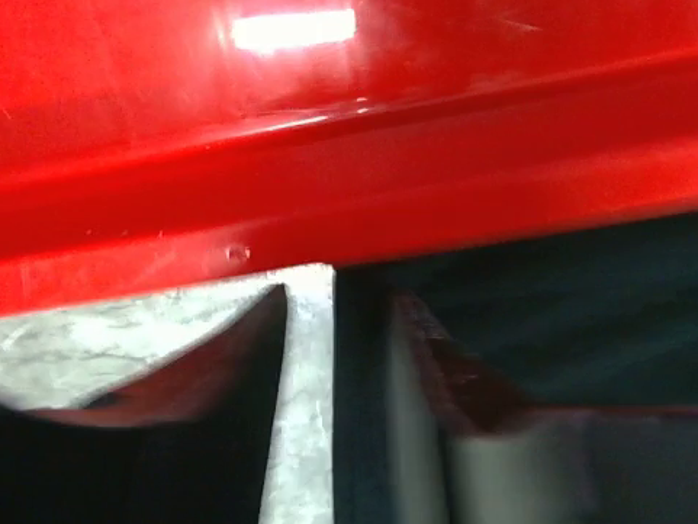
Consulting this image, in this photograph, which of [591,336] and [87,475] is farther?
[591,336]

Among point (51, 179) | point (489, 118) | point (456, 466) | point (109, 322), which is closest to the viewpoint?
point (456, 466)

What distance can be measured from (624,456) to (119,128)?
18.9 cm

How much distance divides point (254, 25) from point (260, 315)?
100 mm

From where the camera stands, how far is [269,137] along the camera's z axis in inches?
7.22

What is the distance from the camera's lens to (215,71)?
0.178m

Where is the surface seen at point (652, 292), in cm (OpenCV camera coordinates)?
(10.6, 1.1, 19.5)

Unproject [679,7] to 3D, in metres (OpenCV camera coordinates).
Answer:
(0.098, -0.076, 0.162)

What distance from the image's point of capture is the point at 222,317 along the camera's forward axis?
0.217 metres

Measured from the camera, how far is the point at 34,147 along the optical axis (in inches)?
7.53

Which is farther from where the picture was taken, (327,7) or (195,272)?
(327,7)

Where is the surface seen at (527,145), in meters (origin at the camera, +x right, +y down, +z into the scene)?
(0.042, -0.027, 0.131)

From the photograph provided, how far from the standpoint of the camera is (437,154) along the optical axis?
13.9 cm

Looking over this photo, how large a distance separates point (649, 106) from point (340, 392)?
0.479 feet

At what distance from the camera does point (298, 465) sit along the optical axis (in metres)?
0.241

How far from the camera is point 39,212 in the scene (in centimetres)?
16.6

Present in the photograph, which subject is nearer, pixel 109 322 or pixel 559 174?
pixel 559 174

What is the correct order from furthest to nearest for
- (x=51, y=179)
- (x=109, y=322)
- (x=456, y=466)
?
(x=109, y=322)
(x=51, y=179)
(x=456, y=466)

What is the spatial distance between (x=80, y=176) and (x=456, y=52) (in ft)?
0.423

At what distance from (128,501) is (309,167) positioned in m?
0.109

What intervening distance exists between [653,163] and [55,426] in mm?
113

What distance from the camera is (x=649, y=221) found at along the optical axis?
18.7 cm

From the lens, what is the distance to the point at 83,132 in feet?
0.619
